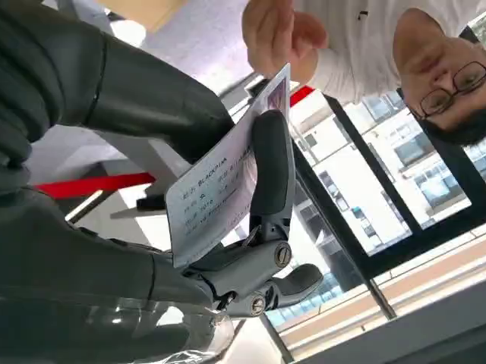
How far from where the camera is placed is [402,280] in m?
3.446

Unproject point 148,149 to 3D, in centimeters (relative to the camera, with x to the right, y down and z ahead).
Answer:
(-35.6, -12.3, 127.1)

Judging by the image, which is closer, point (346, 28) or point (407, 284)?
point (346, 28)

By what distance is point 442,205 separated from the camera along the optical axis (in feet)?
10.194

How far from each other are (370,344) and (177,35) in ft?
9.352

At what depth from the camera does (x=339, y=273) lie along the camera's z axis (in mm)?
3717

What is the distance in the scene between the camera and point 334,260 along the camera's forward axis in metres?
3.730

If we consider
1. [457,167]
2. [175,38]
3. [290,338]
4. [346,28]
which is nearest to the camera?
[346,28]

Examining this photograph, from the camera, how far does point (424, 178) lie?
10.444ft

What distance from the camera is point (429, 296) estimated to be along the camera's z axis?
331.0 centimetres

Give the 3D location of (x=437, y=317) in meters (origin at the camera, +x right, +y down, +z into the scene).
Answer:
(1.609, 1.120, 2.608)

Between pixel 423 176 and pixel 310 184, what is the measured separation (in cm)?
112.8

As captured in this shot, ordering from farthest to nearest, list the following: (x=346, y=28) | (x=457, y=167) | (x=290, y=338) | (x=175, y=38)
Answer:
(x=290, y=338) → (x=457, y=167) → (x=175, y=38) → (x=346, y=28)

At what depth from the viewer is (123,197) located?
3.115 metres

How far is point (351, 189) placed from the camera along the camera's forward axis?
3506 mm

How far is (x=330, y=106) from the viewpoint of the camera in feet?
11.792

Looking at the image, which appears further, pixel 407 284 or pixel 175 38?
pixel 407 284

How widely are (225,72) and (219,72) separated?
0.283 ft

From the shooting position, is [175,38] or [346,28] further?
[175,38]

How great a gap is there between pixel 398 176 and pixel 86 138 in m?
2.880

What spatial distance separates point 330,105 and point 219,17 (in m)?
1.707

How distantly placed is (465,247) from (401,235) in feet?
2.153

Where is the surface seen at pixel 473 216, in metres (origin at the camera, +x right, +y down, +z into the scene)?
(2.089, 0.314, 2.865)
